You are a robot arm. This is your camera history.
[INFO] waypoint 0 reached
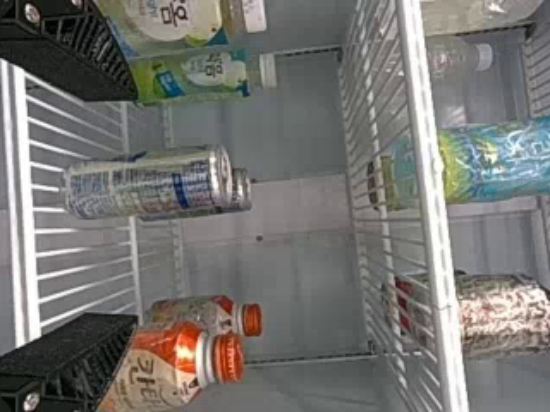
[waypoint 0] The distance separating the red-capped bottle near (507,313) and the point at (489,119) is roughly forty centimetres.
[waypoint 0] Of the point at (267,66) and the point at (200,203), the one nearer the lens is the point at (200,203).
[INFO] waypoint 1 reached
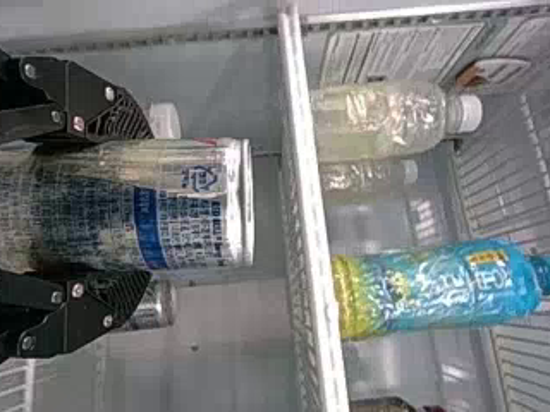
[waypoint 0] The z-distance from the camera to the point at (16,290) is twenty-five centimetres.
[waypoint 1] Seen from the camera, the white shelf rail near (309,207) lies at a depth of twenty-three centimetres.
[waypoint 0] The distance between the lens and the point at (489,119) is fifty-seven centimetres.
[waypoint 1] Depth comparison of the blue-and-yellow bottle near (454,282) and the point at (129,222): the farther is the blue-and-yellow bottle near (454,282).
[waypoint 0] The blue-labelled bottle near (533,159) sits twenty-eight centimetres from the camera.
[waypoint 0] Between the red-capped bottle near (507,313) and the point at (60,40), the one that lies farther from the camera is the red-capped bottle near (507,313).
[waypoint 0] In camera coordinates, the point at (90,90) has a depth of sixteen centimetres.
